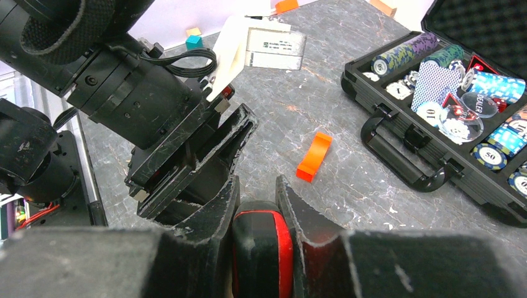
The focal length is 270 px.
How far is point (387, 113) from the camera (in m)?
0.405
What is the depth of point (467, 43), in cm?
47.9
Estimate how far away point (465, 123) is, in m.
0.380
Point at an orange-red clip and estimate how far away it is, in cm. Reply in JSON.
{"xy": [310, 164], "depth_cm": 39.9}
